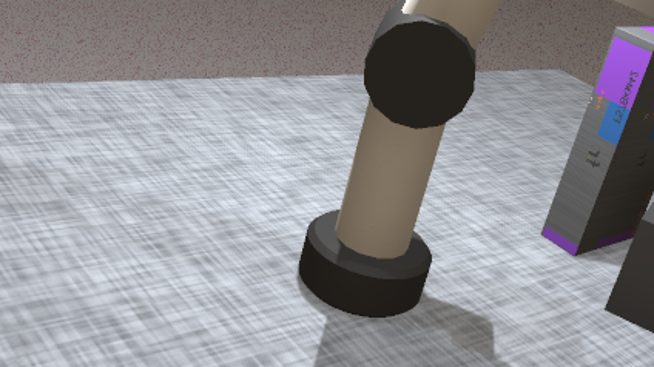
In this picture, how far from the camera is the point at (x=364, y=298)? Roughly is fine. Use a full sentence. From where the picture was taken, the point at (x=364, y=298) is about 55 centimetres away.
Between the point at (x=364, y=298) and the box located at (x=625, y=136), what's the distance? Roughly is fine. Use a full sentence. Measured point to point, the point at (x=364, y=298) and the box located at (x=625, y=136) are 25 centimetres apart.
What depth does the camera see the box located at (x=625, y=136) at? Roughly is fine. Use a full sentence. Looking through the camera, the box located at (x=625, y=136) is about 67 centimetres away.
Identify the one closer to the camera: the point at (x=576, y=117) or the point at (x=275, y=128). Use a full sentence. The point at (x=576, y=117) and the point at (x=275, y=128) differ in depth, and the closer of them is the point at (x=275, y=128).
Give me the depth of the point at (x=398, y=188). Roughly is fine. Use a full sentence. From the viewpoint of this photo, the point at (x=398, y=188) is 54 centimetres away.
camera-to-point at (x=620, y=236) minus camera-to-point at (x=218, y=238)? Roughly is fine. Use a full sentence. The point at (x=620, y=236) is farther from the camera than the point at (x=218, y=238) by 13 centimetres.
